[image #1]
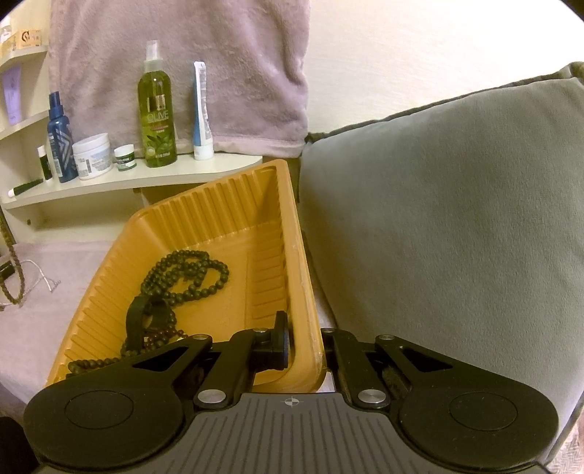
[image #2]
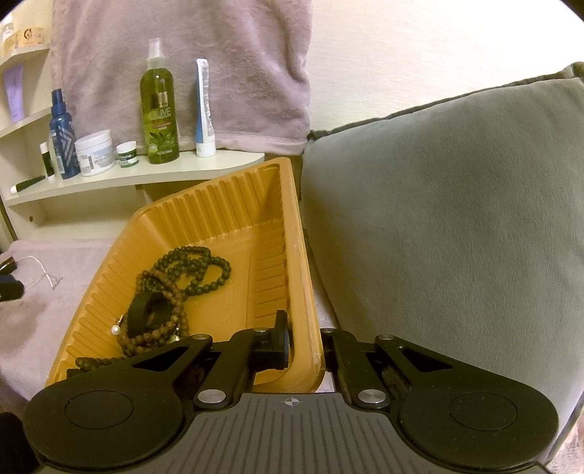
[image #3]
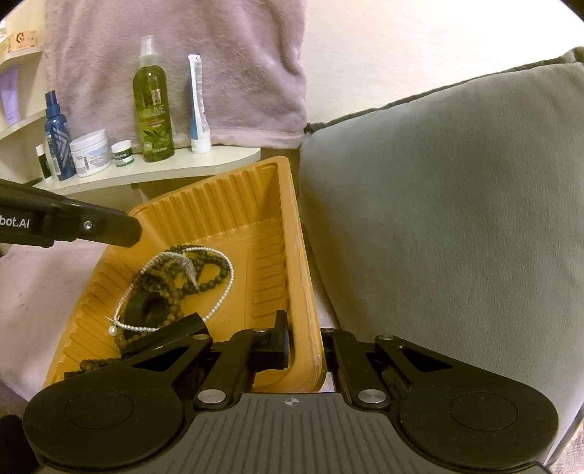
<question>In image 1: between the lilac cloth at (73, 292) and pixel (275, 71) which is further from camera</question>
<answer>Pixel (275, 71) sits farther back.</answer>
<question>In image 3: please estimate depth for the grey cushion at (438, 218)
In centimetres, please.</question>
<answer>It's roughly 15 cm from the lens.</answer>
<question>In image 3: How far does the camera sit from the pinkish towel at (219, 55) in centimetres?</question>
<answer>I'd say 28 cm.</answer>
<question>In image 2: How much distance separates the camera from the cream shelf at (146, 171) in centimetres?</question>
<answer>Depth: 32 cm.</answer>
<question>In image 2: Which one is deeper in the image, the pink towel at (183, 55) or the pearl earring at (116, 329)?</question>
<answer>The farther one is the pink towel.</answer>
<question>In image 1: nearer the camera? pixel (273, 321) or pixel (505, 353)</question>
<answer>Pretty sure it's pixel (505, 353).</answer>
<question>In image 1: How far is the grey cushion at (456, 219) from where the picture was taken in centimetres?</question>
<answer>Estimated at 15 cm.</answer>
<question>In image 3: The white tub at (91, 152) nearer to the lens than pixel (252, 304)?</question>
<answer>no</answer>
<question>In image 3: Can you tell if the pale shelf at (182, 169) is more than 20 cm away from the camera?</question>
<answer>yes</answer>
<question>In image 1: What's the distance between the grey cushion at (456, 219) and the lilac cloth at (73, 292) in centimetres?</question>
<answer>Somewhere around 40 cm.</answer>
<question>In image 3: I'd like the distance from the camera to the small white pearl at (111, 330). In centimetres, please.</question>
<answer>It's roughly 18 cm from the lens.</answer>
